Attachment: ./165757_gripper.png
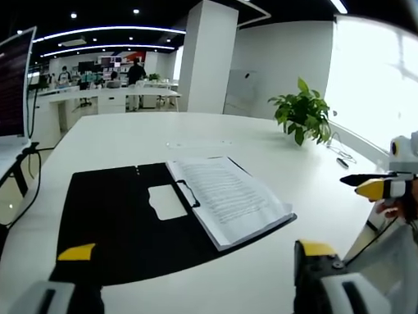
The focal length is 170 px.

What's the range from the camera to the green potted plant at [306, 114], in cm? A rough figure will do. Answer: approx. 81 centimetres
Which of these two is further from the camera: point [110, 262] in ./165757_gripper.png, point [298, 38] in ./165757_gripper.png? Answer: point [298, 38] in ./165757_gripper.png
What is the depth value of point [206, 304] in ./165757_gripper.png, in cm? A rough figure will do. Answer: approx. 17 centimetres
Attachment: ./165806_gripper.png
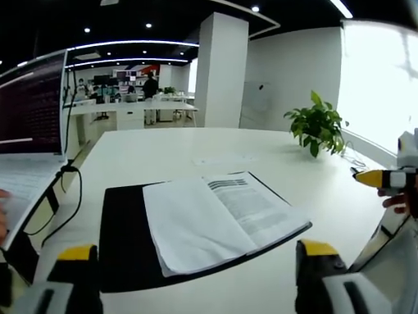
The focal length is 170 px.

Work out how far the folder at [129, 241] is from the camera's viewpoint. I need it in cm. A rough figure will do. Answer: approx. 28 centimetres
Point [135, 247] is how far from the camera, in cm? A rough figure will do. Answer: approx. 27 centimetres
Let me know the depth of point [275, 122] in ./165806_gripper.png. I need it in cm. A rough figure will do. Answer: approx. 315 centimetres
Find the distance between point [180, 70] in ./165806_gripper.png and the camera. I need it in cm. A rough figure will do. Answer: approx. 649 centimetres
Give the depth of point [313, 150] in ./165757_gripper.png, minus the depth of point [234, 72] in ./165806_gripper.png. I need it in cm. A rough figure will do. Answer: -195 centimetres
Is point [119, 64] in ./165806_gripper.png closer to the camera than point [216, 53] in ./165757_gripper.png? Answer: no
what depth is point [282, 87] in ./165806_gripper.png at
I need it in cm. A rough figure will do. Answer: approx. 290 centimetres
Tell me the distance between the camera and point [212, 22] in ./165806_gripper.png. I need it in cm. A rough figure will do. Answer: approx. 236 centimetres
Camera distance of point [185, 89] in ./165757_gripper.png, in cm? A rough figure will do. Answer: approx. 288 centimetres
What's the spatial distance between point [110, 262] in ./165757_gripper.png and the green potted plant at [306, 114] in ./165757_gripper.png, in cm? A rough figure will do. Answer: approx. 100 centimetres
